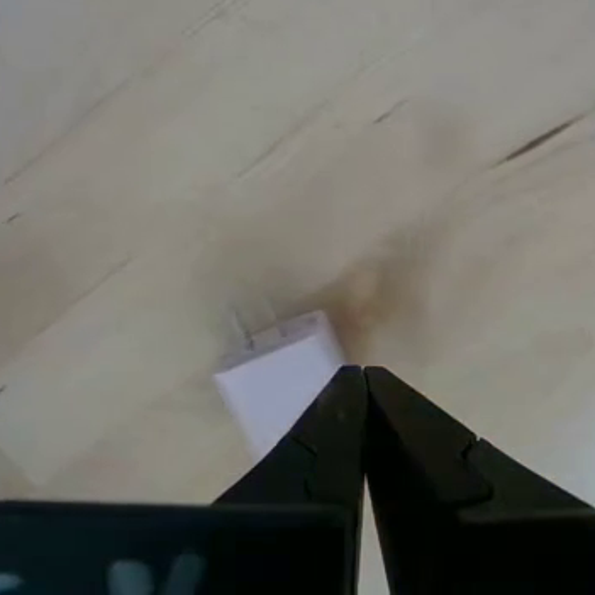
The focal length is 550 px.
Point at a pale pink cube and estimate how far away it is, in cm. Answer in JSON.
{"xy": [280, 378], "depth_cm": 17.4}
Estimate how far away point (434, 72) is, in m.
0.181
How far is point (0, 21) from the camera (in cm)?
17.3
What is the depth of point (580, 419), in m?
0.209
